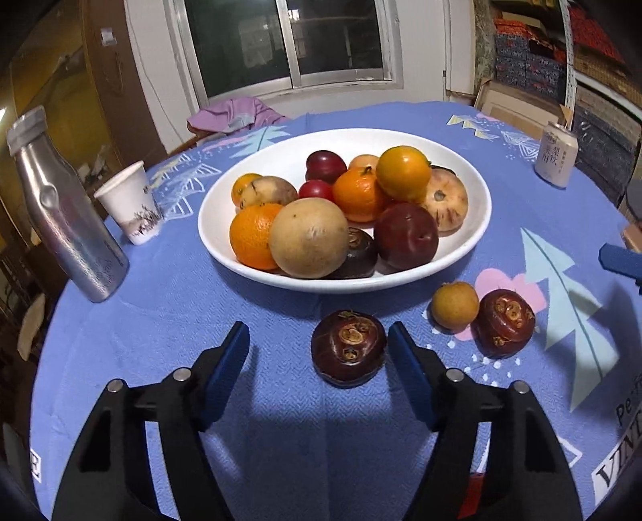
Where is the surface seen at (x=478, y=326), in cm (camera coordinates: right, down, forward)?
(9.4, 3.6, 11.8)

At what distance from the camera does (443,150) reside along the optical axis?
221 mm

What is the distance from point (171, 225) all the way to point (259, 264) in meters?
0.183

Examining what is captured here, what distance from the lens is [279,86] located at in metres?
1.107

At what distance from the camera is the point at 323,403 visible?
4.50 inches

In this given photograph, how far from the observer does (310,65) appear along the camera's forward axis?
40.98 inches

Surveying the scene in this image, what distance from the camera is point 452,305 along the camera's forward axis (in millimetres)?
121

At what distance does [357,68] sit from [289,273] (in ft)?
4.910

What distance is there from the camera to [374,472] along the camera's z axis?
0.084m

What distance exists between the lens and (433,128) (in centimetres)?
36.5

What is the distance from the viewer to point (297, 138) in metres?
0.285

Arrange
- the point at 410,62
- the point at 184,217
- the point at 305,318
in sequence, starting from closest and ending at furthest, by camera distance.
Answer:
the point at 305,318
the point at 184,217
the point at 410,62

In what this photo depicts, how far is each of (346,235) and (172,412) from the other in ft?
0.344

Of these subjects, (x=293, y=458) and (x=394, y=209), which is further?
(x=394, y=209)

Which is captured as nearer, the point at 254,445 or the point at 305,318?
the point at 254,445

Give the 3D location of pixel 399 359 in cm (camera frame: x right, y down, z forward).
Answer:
(3.6, 4.2, 9.8)

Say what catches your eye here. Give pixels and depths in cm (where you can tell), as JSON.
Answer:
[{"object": "small yellow-brown fruit", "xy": [454, 305], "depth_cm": 12.1}, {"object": "steel bottle", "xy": [68, 217]}, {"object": "white bowl", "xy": [474, 225], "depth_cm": 14.3}, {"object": "paper cup", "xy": [131, 204], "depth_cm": 21.0}, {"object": "dark mangosteen", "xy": [348, 348], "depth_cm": 11.1}, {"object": "pink cloth", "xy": [237, 116], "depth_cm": 85.2}]

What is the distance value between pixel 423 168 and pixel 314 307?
0.114m
